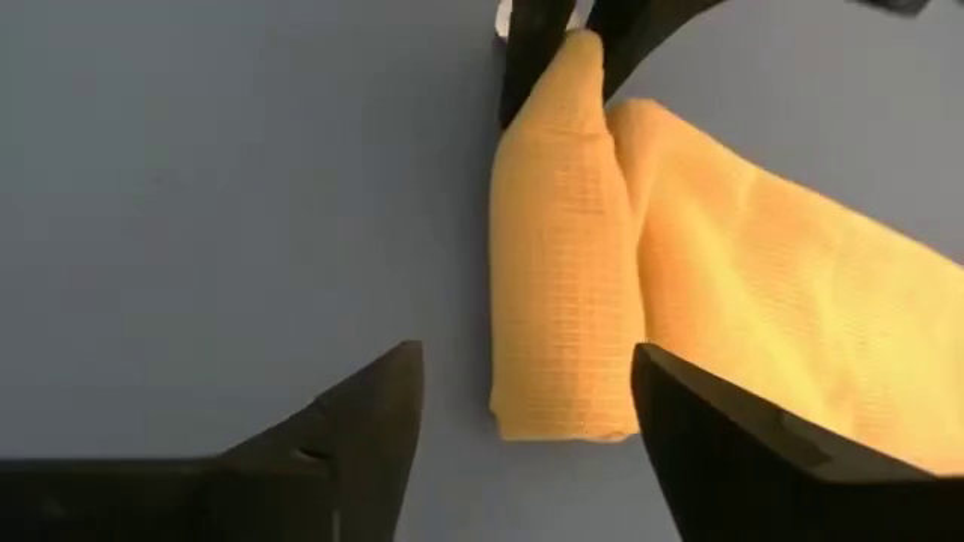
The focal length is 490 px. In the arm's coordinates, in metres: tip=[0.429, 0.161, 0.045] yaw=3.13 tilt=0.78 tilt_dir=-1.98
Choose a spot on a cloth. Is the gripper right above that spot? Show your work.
Cloth: at (665, 247)
Going straight down, the gripper lands at: (459, 383)
Error right in the picture ≈ 0.085 m
Error up in the picture ≈ 0.058 m
Picture right, in the arm's axes = (cos(yaw), sin(yaw)) = (cos(3.13), sin(3.13)) = (-1.000, 0.012)
Picture up, in the arm's axes = (-sin(yaw), cos(yaw)) = (-0.012, -1.000)
Move = error right × picture right + error up × picture up = 0.085 × (-1.000, 0.012) + 0.058 × (-0.012, -1.000) = (-0.086, -0.057) m
Goal = tip + move = (0.429, 0.161) + (-0.086, -0.057) = (0.343, 0.104) m
Length of the move = √((-0.086)² + (-0.057)²) = 0.103 m
Lined up (within 0.02 m)? 0.103 ≥ 0.02, so no
